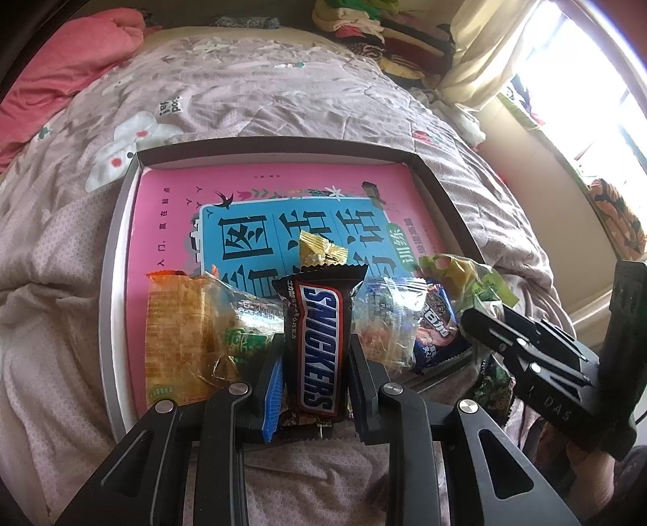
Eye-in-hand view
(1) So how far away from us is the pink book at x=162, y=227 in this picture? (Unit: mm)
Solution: Its depth is about 162 mm.
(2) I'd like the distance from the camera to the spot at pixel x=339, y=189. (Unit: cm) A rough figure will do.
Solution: Depth: 23 cm.
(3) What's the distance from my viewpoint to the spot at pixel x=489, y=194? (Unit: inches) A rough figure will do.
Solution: The depth is 13 in.
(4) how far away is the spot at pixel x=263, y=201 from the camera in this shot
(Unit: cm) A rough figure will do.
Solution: Roughly 20 cm.
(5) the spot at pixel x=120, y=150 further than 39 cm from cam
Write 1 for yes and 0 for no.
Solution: 0
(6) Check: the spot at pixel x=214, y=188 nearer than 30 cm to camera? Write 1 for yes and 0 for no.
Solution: 1
